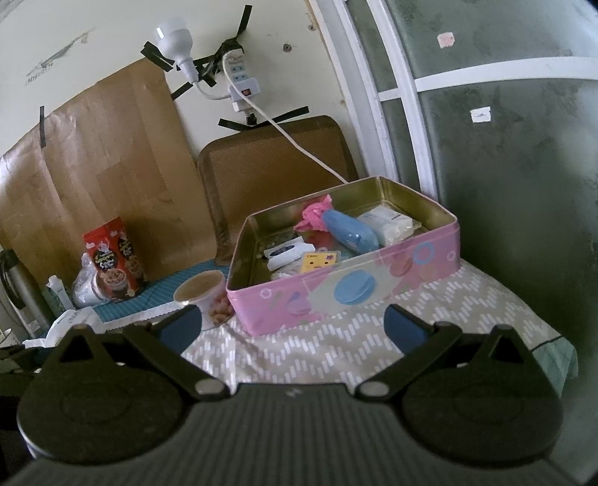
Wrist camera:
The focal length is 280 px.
- Compute the depth of the pink tin box located at x=348, y=292 in camera coordinates. In mm, please. Number only.
= 310
- How far apart, point to point, are the round tub located at x=202, y=295 and the red snack bag located at x=114, y=260, in mm? Number only.
= 338
- Please give distance of the crumpled pink cloth located at x=316, y=217 from the pink tin box located at x=348, y=292. In mm, please. Number only.
= 250
- Say how far the surface at x=526, y=215 is from the blue roll located at x=351, y=232. In mm, please. Number only.
= 260
- Quick one: depth of the crumpled pink cloth located at x=316, y=217, in mm? Number only.
= 536
- Is the blue roll located at x=351, y=232 or the red snack bag located at x=114, y=260 the nearer one?
= blue roll
- How far away from the viewer does the surface at x=526, y=215 sit, in mm? Number only.
= 264
